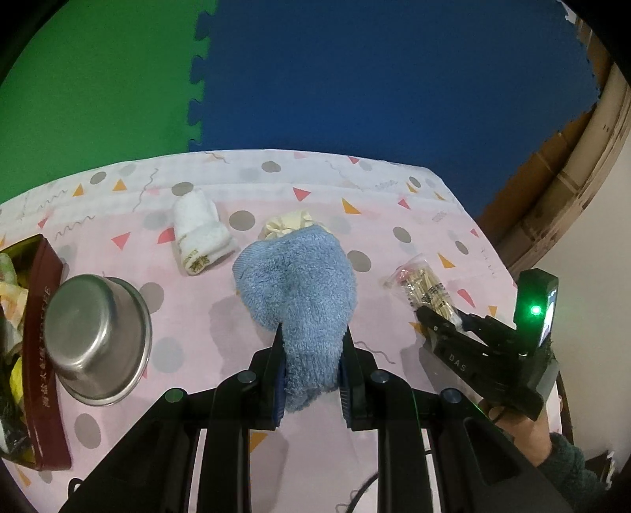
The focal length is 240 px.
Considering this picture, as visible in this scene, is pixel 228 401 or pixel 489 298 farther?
pixel 489 298

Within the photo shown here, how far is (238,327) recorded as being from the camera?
0.669ft

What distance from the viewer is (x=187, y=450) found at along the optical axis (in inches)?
2.03

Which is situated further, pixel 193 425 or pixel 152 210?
pixel 152 210

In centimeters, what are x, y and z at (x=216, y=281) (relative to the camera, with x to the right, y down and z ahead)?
(-9.5, 1.3, 22.4)

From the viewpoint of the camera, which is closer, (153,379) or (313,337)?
(313,337)

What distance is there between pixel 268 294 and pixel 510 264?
1487 mm

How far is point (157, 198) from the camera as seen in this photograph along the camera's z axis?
0.856ft

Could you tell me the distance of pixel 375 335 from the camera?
0.774ft

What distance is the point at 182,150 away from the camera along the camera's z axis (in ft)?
1.098

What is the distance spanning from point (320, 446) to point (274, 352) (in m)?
0.130

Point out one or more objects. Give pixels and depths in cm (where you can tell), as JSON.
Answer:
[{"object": "upturned steel bowl", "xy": [97, 336]}, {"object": "fluffy blue towel", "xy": [298, 288], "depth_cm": 11.7}, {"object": "folded white towel", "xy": [201, 235], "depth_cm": 20.3}, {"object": "dark red box", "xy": [43, 355]}]

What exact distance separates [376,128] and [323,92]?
139mm

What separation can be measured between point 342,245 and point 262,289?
0.594 ft

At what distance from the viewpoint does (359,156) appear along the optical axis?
458 millimetres

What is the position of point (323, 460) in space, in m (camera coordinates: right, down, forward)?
(0.008, 0.156, 0.152)

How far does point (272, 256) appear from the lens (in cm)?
13.8

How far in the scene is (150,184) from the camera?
271 millimetres
